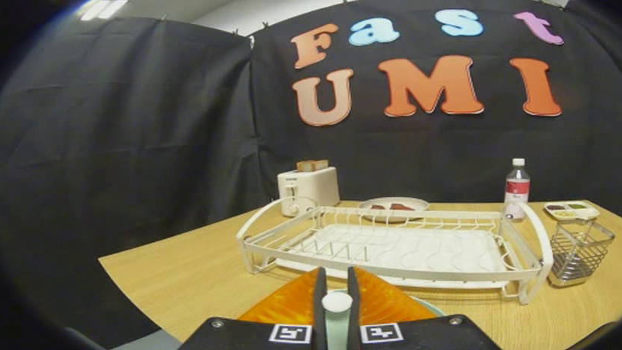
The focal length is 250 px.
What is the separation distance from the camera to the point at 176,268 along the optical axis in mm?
393

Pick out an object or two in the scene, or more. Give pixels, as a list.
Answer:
- plate (432,307)
- pale spoon (337,341)

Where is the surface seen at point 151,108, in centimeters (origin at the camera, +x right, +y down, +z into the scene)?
(-65.3, -31.3, 82.4)

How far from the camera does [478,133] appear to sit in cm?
63.8

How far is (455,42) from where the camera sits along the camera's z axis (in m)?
0.63

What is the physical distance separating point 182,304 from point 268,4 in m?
1.62

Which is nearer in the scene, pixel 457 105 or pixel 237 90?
pixel 457 105

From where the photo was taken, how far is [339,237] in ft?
1.64

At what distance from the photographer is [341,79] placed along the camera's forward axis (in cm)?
88.8

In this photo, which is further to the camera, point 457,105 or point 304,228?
point 457,105

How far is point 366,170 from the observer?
86.7 centimetres

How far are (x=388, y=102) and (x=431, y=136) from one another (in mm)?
203

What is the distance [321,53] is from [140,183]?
94.2 cm

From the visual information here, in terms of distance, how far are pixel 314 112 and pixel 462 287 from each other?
0.87m

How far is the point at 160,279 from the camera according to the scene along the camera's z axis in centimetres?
34.2

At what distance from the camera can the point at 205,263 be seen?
0.42 meters

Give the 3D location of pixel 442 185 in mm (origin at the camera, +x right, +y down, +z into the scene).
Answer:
(424, 35, 720)

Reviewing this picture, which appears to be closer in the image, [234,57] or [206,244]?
[206,244]
